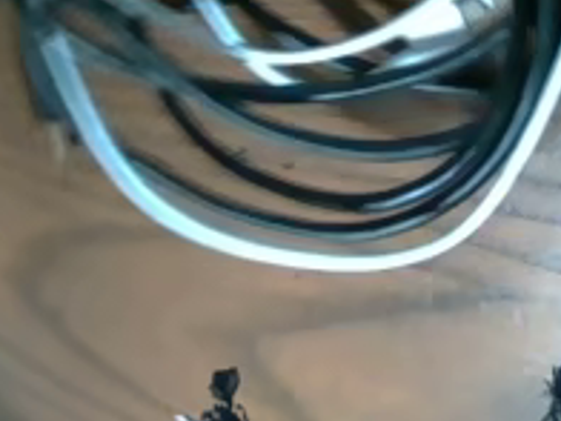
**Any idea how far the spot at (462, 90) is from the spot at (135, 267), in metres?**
0.150

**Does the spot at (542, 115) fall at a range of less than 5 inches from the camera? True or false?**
False

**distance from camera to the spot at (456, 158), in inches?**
7.8

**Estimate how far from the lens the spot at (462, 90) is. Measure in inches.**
7.8

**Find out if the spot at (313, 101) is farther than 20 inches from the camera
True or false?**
False

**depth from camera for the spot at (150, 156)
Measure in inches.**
11.3

